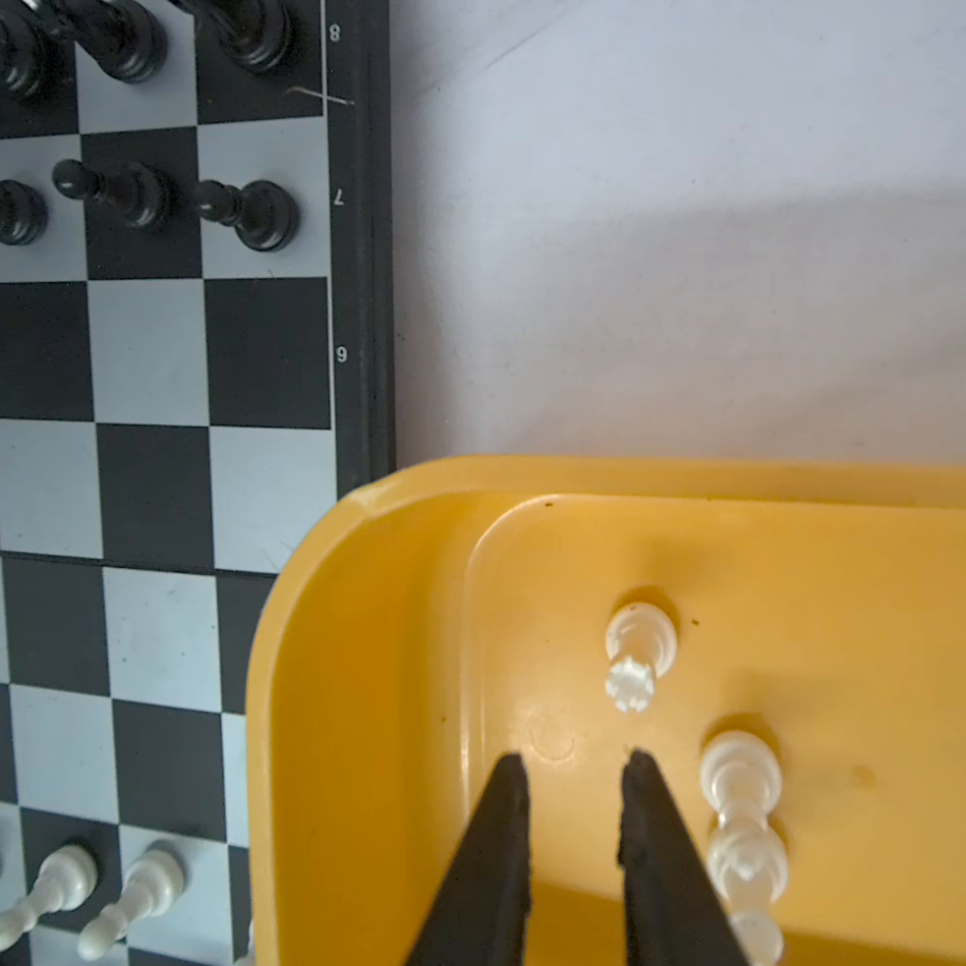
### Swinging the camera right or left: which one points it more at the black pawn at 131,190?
left

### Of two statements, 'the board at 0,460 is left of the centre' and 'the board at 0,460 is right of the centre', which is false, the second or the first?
the second

